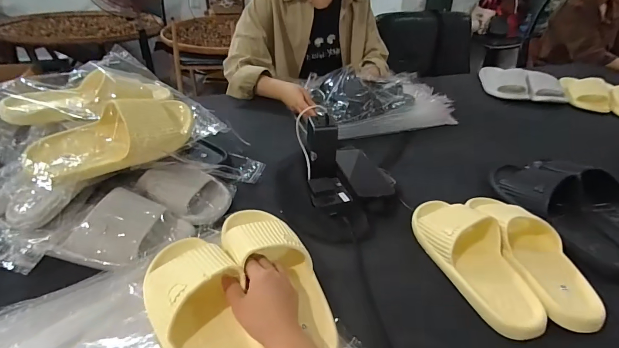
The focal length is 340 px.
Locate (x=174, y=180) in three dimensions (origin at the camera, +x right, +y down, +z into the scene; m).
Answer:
(-0.237, 0.011, 0.607)

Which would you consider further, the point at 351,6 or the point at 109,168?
the point at 351,6

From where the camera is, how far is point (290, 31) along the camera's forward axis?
1187 mm

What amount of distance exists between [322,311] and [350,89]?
0.630 meters

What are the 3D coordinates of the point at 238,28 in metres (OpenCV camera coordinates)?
(-0.236, -0.486, 1.131)

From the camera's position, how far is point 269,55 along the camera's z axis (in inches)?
46.66

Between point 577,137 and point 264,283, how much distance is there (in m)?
1.116

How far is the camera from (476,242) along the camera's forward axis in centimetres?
52.9

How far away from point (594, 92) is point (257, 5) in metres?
1.123

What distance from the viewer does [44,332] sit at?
16.46 inches

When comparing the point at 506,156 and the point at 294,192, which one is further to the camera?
the point at 506,156

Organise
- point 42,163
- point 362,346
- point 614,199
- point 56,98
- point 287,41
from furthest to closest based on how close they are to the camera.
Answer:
point 287,41
point 614,199
point 56,98
point 42,163
point 362,346

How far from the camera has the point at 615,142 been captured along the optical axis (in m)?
0.986

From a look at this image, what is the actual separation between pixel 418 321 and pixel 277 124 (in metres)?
0.772

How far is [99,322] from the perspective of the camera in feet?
1.414

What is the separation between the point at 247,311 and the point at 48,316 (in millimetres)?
253

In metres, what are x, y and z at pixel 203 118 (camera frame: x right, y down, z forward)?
(-0.206, -0.107, 0.663)

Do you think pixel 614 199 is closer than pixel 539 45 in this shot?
Yes

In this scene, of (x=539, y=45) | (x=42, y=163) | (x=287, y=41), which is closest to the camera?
(x=42, y=163)

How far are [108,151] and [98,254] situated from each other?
15.7cm

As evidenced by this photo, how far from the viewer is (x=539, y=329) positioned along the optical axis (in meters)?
0.445

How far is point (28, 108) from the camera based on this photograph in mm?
566

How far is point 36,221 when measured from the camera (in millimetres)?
512
